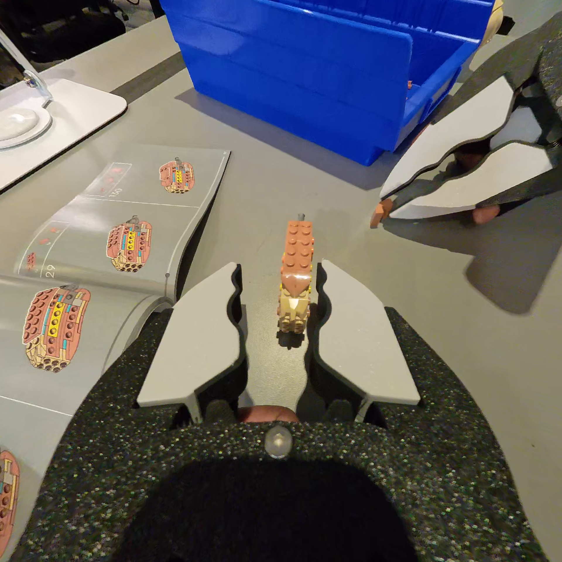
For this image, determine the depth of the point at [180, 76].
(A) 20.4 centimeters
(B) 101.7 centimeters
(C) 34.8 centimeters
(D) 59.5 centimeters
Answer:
(C)
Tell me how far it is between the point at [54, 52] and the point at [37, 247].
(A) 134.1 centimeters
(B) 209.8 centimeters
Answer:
(B)
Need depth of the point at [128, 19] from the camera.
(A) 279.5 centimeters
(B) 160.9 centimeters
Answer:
(A)
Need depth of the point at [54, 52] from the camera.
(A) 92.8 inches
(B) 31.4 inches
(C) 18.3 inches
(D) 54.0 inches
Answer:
(D)
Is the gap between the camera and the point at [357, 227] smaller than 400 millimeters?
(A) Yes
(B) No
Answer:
(A)
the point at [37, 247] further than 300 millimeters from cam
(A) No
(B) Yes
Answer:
(A)
